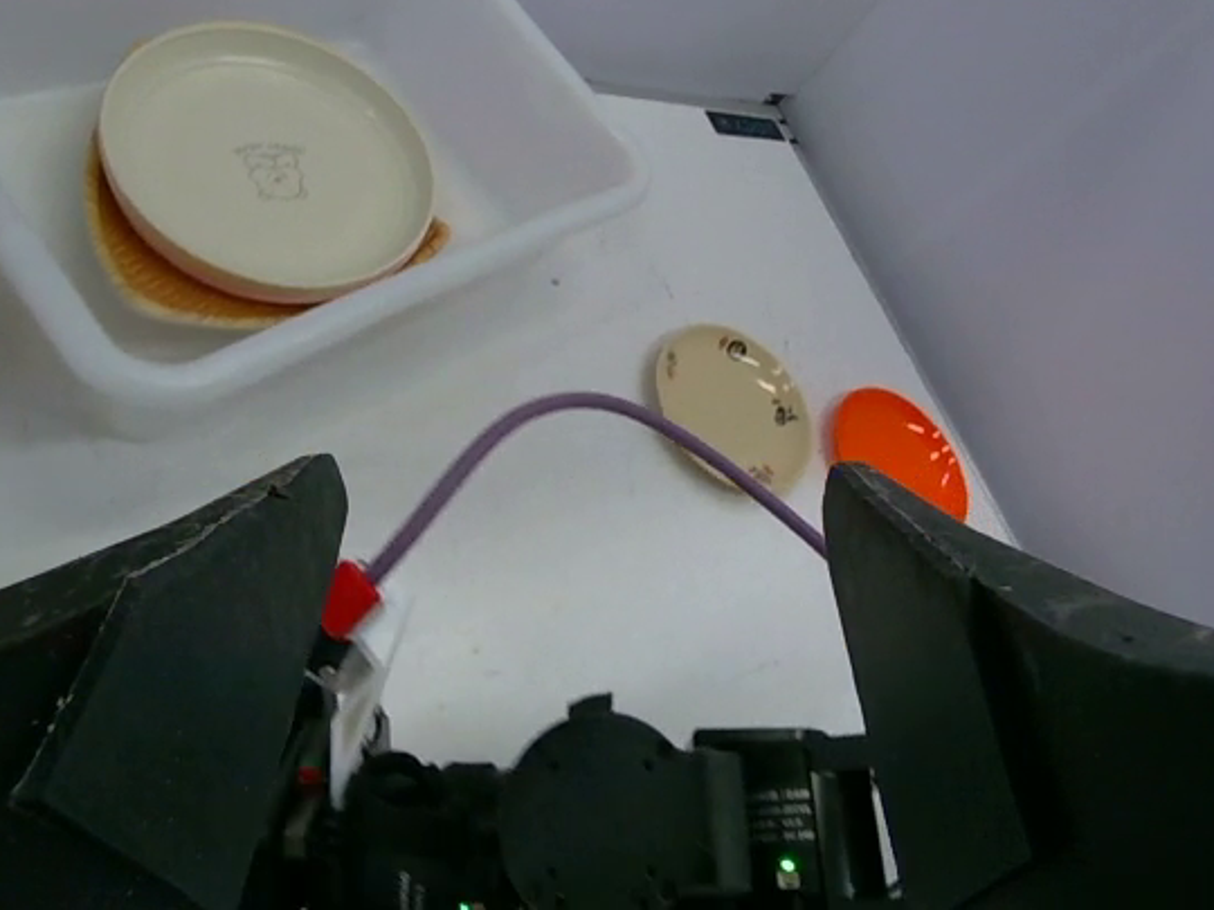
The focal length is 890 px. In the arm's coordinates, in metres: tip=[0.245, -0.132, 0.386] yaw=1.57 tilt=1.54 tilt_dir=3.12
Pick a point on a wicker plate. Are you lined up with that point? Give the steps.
Wicker plate: pixel (136, 273)
Where the gripper would land if it went straight down: (203, 829)
Gap right in the image ≈ -0.115 m
Gap up in the image ≈ 0.259 m
Image right, in the arm's axes = (cos(yaw), sin(yaw)) = (cos(1.57), sin(1.57)) = (0.001, 1.000)
Image up, in the arm's axes = (-sin(yaw), cos(yaw)) = (-1.000, 0.001)
Move = gap right × image right + gap up × image up = -0.115 × (0.001, 1.000) + 0.259 × (-1.000, 0.001) = (-0.259, -0.115) m
Goal = tip + move = (0.245, -0.132) + (-0.259, -0.115) = (-0.014, -0.247) m
Length of the move = √((-0.259)² + (-0.115)²) = 0.283 m
Lined up (within 0.02 m)? 0.283 ≥ 0.02, so no
